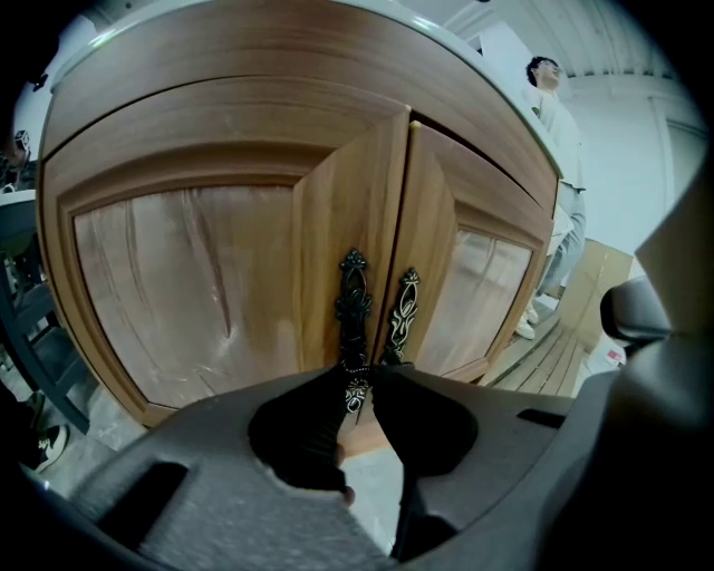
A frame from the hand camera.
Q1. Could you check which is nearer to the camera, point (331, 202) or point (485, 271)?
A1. point (331, 202)

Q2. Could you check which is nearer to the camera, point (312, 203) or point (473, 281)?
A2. point (312, 203)

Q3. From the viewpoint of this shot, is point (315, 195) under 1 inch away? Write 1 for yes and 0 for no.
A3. 0

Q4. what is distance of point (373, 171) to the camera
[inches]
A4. It's 3.2 inches away.

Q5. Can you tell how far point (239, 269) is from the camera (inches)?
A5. That's 3.3 inches.

